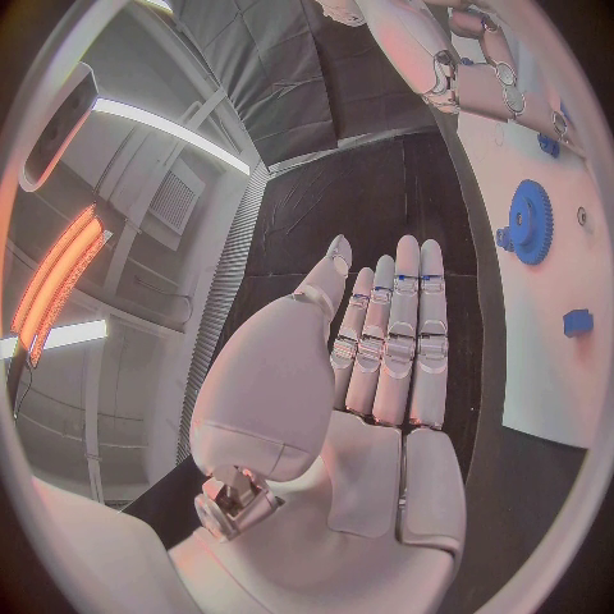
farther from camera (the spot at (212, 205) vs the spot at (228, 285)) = spot at (212, 205)
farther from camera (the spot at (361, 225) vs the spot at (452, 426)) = spot at (361, 225)
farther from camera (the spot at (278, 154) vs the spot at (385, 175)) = spot at (278, 154)
